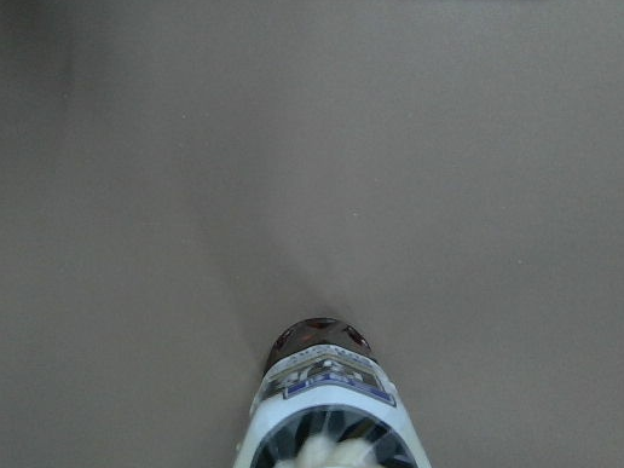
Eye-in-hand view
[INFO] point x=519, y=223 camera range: 0.35 m.
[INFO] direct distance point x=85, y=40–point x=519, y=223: 0.30 m.
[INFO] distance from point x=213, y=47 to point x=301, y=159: 0.09 m.
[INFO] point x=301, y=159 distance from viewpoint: 0.35 m.
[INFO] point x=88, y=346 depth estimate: 0.34 m.
